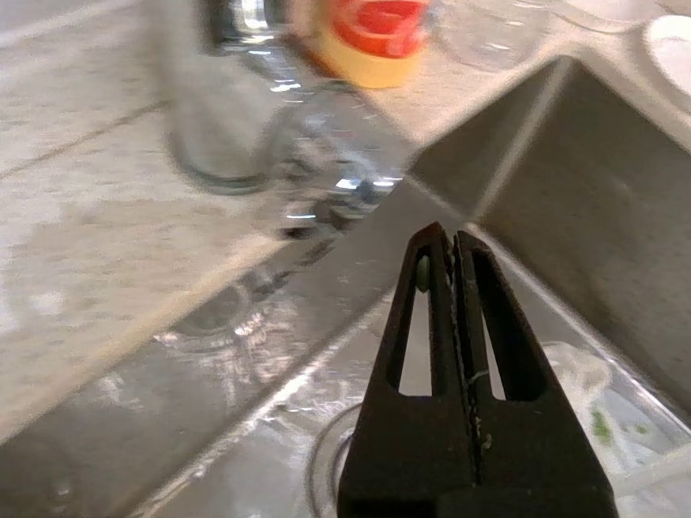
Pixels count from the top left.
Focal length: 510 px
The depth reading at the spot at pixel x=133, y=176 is 9 in.
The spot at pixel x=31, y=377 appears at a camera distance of 7 in.
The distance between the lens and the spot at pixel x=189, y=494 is 15 in.
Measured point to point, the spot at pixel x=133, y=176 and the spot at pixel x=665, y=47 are 14 in apart.
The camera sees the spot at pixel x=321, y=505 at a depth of 15 in.
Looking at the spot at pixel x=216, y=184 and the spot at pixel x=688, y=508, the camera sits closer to the spot at pixel x=216, y=184.
